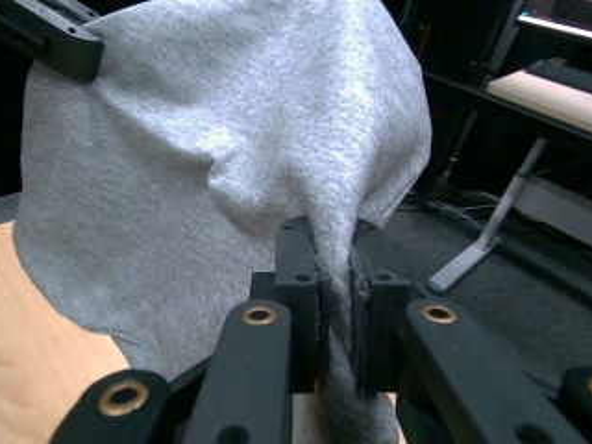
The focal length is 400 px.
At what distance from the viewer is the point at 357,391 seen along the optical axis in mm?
86

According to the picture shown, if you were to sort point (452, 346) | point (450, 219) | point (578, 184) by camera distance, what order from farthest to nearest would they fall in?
point (450, 219), point (578, 184), point (452, 346)

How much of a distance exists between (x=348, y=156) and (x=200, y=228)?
89mm

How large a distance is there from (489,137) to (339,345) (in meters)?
2.022

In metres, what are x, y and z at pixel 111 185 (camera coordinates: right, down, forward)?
(-0.090, -0.018, 0.196)

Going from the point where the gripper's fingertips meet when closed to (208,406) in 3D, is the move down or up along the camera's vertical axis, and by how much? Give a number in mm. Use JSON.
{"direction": "down", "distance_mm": 16}

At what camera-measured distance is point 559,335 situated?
1.425 m

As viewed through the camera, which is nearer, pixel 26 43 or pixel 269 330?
pixel 269 330

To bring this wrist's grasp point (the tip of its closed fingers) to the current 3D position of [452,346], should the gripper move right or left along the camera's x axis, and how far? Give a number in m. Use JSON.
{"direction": "right", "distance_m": 0.017}

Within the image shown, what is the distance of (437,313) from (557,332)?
5.507 feet

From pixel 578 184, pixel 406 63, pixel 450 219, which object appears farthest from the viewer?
pixel 450 219

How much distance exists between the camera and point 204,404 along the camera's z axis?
0.050 metres

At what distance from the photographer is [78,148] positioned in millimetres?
194

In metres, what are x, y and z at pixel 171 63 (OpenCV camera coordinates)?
(-0.055, -0.069, 0.174)

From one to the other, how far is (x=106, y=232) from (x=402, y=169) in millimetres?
144

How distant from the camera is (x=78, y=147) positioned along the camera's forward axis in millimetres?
193

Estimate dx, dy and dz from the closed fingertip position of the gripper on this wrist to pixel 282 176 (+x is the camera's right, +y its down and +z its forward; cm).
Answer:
(-1.2, -2.1, 1.6)

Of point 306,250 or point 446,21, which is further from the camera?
point 446,21

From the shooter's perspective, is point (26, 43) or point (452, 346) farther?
point (26, 43)

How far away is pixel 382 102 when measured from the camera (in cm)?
12.3

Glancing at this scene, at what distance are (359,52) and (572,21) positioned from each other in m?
1.574

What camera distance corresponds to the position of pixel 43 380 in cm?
37.7

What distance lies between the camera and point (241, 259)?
0.163m

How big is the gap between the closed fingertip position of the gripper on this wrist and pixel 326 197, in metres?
0.016

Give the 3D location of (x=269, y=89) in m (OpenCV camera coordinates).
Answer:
(-0.011, -0.054, 0.164)

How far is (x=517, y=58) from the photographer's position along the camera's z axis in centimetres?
163.5

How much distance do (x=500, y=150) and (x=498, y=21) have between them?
0.621 metres
